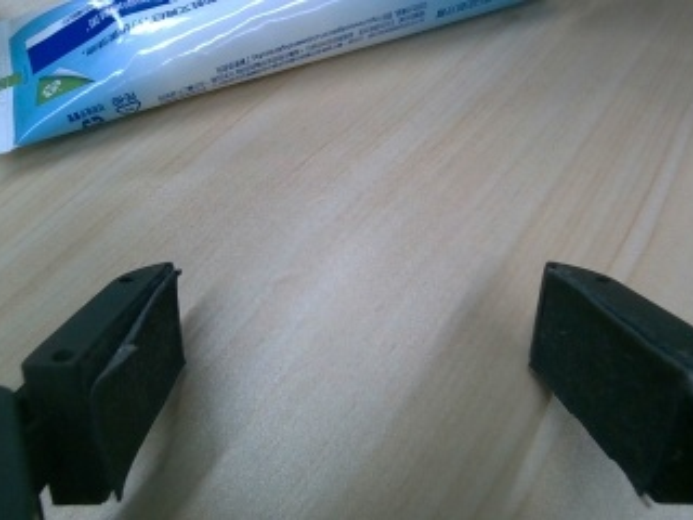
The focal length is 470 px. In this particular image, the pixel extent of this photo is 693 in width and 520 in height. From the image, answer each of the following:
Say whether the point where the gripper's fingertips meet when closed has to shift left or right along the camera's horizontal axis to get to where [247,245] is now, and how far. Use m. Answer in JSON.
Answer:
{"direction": "left", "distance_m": 0.026}

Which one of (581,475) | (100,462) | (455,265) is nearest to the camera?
(100,462)

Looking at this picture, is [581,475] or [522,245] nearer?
[581,475]

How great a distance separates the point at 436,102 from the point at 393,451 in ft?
0.333

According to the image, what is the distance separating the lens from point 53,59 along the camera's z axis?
13.1 centimetres

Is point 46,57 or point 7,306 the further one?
point 46,57

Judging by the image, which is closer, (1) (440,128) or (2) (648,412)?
(2) (648,412)

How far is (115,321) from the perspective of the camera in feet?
0.223

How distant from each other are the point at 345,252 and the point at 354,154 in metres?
0.032

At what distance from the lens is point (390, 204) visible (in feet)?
0.415

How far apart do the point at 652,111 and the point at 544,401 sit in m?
0.103

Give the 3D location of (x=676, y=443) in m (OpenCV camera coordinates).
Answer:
(0.043, 0.024, 0.064)

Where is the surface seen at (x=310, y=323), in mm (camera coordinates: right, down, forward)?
(-9, 15, 109)

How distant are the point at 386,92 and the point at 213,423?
0.353ft

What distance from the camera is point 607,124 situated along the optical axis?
147mm

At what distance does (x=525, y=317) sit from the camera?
11.4cm

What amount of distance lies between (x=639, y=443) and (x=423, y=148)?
0.091 metres

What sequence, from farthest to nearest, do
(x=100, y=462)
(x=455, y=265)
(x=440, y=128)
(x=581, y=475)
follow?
(x=440, y=128) > (x=455, y=265) > (x=581, y=475) > (x=100, y=462)

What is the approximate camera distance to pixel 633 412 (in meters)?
0.070

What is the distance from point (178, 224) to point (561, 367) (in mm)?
92

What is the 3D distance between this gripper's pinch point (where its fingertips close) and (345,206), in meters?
0.024

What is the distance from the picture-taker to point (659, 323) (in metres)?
0.070

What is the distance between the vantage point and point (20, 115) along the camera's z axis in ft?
0.405

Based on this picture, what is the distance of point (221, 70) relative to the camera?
0.440 ft

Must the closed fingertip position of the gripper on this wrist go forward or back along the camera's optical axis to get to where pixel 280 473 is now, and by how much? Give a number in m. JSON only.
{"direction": "back", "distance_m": 0.020}

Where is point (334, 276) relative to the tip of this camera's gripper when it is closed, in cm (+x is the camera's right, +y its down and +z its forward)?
(-0.4, -0.4, 0.1)

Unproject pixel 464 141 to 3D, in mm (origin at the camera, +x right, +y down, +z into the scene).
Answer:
(34, -34, 139)
